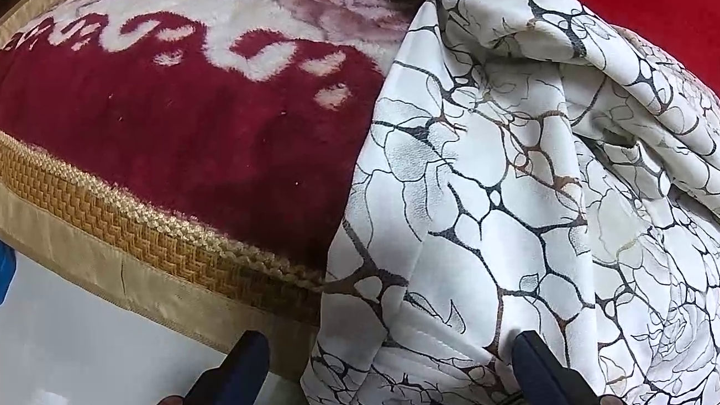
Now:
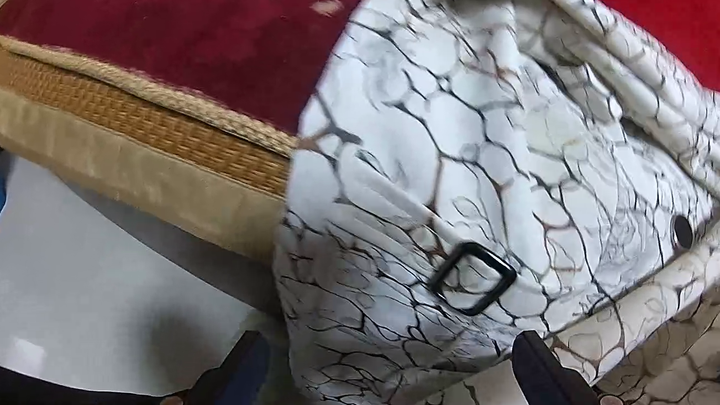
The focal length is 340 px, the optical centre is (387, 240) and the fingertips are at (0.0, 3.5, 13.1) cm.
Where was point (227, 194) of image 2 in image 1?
[247, 321]
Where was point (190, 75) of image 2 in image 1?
[183, 198]
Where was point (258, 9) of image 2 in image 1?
[250, 103]
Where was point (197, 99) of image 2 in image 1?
[195, 227]
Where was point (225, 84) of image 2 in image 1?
[225, 208]
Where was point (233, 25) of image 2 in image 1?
[225, 131]
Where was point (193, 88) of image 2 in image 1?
[188, 214]
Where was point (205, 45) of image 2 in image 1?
[195, 160]
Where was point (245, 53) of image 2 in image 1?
[245, 172]
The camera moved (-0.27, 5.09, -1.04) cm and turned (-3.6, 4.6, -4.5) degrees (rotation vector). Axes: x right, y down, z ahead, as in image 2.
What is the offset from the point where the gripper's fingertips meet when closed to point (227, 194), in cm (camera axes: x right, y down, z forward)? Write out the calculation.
In image 1: (247, 321)
Lens distortion: too large to triangulate
Depth ≈ 18.2 cm
Right of the camera ≈ -9.3 cm
Down from the camera ≈ -2.7 cm
Offset = (right, down, depth) − fingertips = (-9.3, -2.7, 18.2) − (0.0, 3.5, 13.1) = (-9.3, -6.2, 5.1) cm
If I closed now, would that point be between the fingertips? no
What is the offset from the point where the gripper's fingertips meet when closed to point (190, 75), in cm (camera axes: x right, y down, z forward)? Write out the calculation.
In image 1: (183, 198)
Lens distortion: too large to triangulate
Depth ≈ 14.1 cm
Right of the camera ≈ -10.3 cm
Down from the camera ≈ -8.6 cm
Offset = (right, down, depth) − fingertips = (-10.3, -8.6, 14.1) − (0.0, 3.5, 13.1) = (-10.3, -12.1, 1.0) cm
If I closed now, would that point be between the fingertips? no
